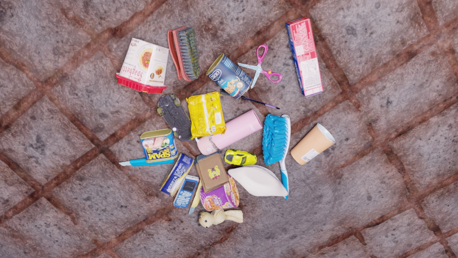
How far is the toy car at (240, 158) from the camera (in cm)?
104.1
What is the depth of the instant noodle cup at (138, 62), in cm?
87.3
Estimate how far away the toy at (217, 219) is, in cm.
111.4
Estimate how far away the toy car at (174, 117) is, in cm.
97.6
